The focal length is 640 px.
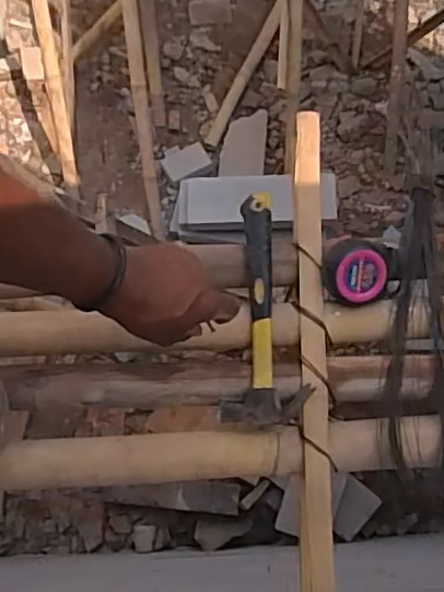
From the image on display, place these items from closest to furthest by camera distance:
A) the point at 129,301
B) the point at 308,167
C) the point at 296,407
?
the point at 129,301
the point at 296,407
the point at 308,167

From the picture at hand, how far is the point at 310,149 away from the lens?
793mm

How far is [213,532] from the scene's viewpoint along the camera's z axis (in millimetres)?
2577

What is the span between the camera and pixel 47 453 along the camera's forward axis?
710 millimetres

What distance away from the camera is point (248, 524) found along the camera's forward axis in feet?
8.371

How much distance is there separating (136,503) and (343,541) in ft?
2.916

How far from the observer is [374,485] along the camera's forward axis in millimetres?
2773

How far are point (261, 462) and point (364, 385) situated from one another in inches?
5.63

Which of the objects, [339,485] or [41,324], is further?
[339,485]

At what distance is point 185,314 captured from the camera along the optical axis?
527 millimetres

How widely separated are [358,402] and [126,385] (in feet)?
0.861

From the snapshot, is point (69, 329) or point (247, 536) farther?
point (247, 536)

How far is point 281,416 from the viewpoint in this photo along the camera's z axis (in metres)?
0.685

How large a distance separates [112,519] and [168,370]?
7.386ft

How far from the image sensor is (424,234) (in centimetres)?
75.3

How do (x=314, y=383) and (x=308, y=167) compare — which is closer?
(x=314, y=383)

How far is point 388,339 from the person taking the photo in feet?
2.392

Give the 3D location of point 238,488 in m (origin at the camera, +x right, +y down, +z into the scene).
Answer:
(0.067, 0.779, 2.543)

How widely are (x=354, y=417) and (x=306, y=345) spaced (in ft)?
0.331

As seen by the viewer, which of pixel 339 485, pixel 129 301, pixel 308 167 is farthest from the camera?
pixel 339 485

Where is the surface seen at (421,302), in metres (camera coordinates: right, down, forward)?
(0.231, 0.007, 0.733)

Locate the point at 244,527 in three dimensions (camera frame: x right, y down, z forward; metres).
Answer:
(0.090, 0.947, 2.552)

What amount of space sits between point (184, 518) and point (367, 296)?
7.166ft
